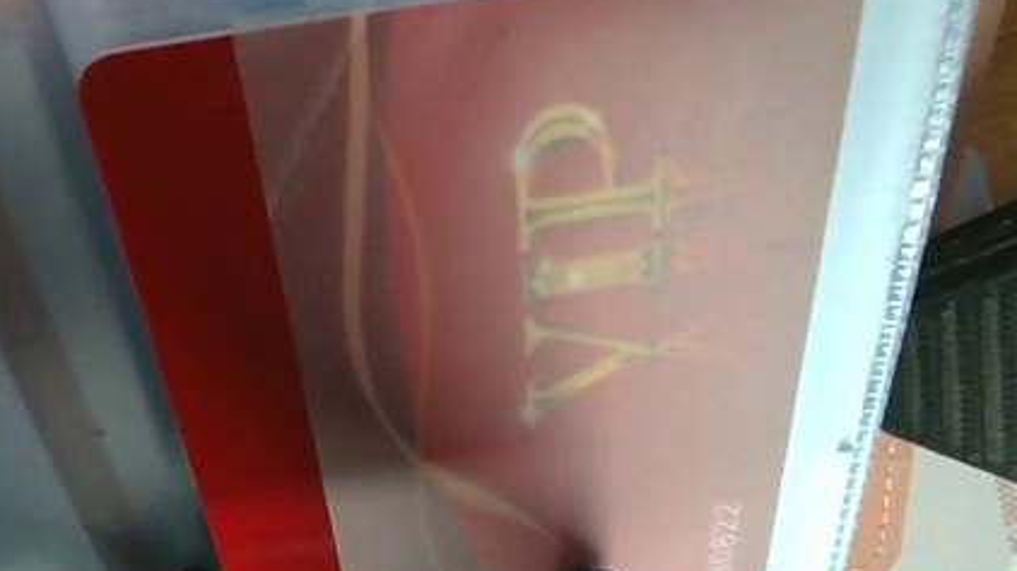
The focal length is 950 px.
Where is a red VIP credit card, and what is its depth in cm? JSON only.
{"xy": [473, 258], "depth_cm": 7.7}
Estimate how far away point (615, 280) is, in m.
0.082
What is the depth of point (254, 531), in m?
0.089
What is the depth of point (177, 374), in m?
0.078
